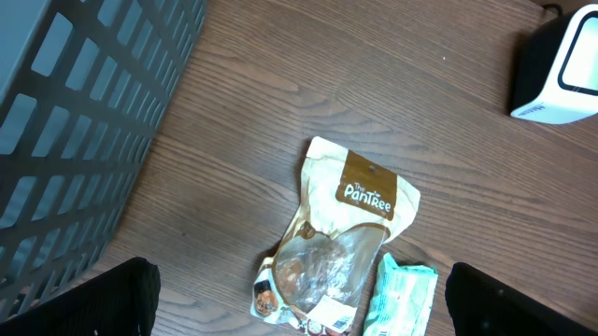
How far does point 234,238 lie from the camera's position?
1.181 feet

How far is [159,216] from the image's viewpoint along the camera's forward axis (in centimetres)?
34.9

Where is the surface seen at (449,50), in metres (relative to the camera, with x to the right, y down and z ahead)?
(0.201, -0.160, 0.407)

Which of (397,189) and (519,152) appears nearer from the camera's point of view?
(397,189)

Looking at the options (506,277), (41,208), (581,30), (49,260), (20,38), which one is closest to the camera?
(20,38)

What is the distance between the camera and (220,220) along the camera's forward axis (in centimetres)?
35.9

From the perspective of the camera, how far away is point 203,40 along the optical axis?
1.192 feet

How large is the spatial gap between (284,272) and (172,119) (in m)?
0.217

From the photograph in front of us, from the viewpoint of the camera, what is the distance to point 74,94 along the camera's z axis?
0.160 m

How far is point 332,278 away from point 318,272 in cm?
1.7

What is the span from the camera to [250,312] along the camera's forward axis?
360mm

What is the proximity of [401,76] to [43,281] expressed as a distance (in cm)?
41.5

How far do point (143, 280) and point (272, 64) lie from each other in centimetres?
32.7

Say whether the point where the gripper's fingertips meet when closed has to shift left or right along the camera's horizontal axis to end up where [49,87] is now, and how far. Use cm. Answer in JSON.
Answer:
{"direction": "left", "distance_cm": 11.5}

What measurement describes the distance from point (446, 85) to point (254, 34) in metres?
0.259

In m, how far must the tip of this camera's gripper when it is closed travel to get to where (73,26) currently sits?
0.150

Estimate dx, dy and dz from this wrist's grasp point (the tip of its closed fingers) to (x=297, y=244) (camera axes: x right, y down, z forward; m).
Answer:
(-0.003, 0.051, 0.249)

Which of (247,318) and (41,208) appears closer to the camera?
(41,208)

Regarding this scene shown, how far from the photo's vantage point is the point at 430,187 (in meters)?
0.395

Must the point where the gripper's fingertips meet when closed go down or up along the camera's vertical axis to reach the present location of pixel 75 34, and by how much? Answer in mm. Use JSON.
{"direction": "up", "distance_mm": 97}

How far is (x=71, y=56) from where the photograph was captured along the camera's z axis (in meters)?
0.145

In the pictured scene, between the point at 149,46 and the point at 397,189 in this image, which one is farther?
the point at 397,189

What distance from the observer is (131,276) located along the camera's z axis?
0.084 meters

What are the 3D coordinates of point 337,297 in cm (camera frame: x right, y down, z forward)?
(4.0, 14.0, 32.9)

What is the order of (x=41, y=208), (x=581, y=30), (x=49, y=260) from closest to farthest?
(x=41, y=208), (x=49, y=260), (x=581, y=30)

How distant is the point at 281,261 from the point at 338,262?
0.205 ft

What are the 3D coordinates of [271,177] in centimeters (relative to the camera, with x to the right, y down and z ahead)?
(-3.6, 1.1, 36.8)
